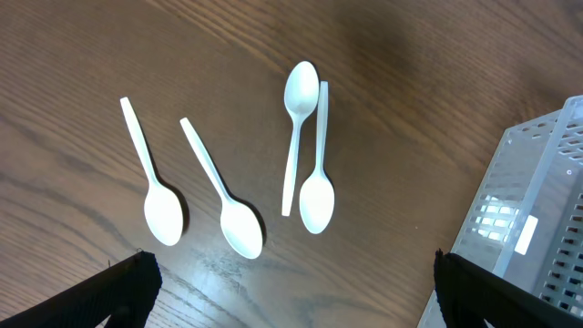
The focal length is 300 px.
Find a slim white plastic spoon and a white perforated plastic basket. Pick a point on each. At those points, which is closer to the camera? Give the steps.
Slim white plastic spoon: pixel (316, 192), depth ≈ 31.8 cm
White perforated plastic basket: pixel (541, 141), depth ≈ 27.9 cm
Comparison: 27.9 < 31.8
Closer to the camera: white perforated plastic basket
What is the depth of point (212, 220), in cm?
32.0
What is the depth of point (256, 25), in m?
0.339
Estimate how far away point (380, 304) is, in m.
0.324
